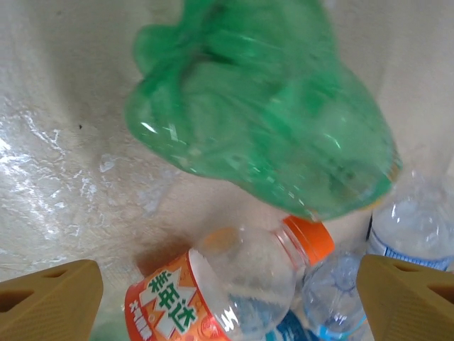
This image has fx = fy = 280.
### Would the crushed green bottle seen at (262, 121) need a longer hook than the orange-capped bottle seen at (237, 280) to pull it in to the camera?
No

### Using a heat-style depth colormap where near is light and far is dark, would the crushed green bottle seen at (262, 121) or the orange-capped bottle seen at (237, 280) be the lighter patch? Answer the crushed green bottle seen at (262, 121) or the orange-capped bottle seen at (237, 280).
The crushed green bottle

